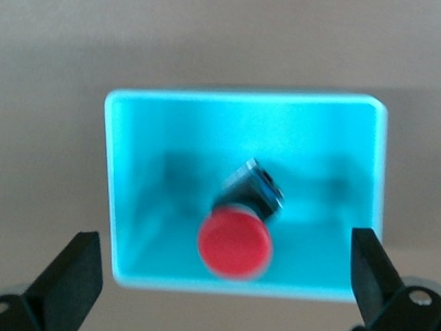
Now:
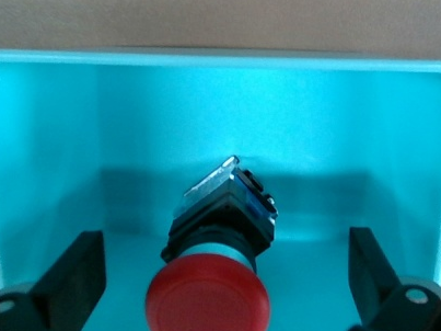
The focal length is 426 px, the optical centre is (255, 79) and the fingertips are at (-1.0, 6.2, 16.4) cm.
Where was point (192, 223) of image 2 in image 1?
[226, 200]
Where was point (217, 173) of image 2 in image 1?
[242, 169]
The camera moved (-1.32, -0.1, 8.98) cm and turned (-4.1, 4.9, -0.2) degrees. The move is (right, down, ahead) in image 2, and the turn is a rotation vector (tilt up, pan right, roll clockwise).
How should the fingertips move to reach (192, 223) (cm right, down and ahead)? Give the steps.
Match in image 1: (226, 200)
Lens distortion: small
Corrected for the turn = (226, 200) rotated by (4.1, -4.9, 0.2) degrees = (190, 168)
Parallax in y = 168 - 223 = -55 px
Pixels from centre = 168 - 79 = 89 px
Depth = (focal length * move down - pixels from centre * move ahead) / parallax = (426 * (-0.1) - 89 * 8.98) / (-55) = (-42.6 - 799.22) / (-55) = -841.82 / (-55) = 15.3 cm
Right of the camera = (x - centre x) * depth / focal length = (192 - 255) * 15.3 / 426 = -2.3 cm
Down from the camera = (y - centre y) * depth / focal length = (223 - 79) * 15.3 / 426 = 5.2 cm
Offset = (right, down, depth) - fingertips = (-2.3, 5.2, 15.3) - (-1.0, 6.2, 16.4) = (-1.3, -1.0, -1.1) cm
Would closing now pinch that exact spot? maybe
